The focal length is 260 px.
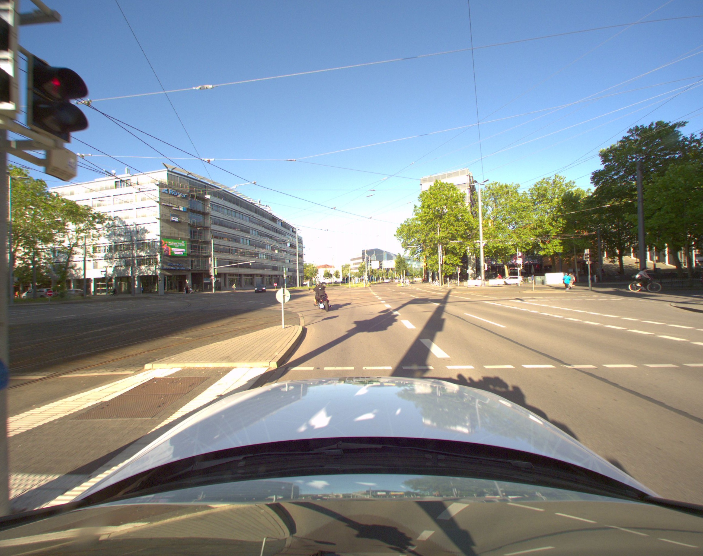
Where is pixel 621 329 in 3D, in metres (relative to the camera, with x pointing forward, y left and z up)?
(7.37, -7.44, -1.47)

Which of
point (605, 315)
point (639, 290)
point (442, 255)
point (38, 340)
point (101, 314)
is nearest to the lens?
point (38, 340)

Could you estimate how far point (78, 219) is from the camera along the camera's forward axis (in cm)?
3932

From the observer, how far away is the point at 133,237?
53.4 meters

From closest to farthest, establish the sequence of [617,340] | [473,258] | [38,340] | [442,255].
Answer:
[617,340] < [38,340] < [442,255] < [473,258]

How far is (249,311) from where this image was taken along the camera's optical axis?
1441 centimetres

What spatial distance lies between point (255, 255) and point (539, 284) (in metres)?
68.5

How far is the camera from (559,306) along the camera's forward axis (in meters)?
12.9

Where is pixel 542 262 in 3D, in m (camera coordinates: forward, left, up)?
(75.59, -53.55, 3.79)

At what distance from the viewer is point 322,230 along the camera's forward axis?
20.0m

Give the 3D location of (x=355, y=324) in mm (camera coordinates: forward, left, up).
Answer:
(8938, 15, -1600)

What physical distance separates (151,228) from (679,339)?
68.0 meters

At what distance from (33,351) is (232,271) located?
64076 millimetres

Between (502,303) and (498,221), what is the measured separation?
125ft

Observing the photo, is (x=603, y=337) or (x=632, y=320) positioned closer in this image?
(x=603, y=337)

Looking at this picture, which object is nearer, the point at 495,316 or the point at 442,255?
the point at 495,316

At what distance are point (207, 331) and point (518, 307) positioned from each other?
43.7ft

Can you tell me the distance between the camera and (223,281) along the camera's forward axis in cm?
6520

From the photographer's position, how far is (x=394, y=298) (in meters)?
19.9

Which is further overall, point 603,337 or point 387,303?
point 387,303

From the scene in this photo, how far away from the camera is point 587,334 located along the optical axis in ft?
22.6

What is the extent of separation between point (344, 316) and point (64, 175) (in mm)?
9364

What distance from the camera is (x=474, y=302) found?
15.6 metres
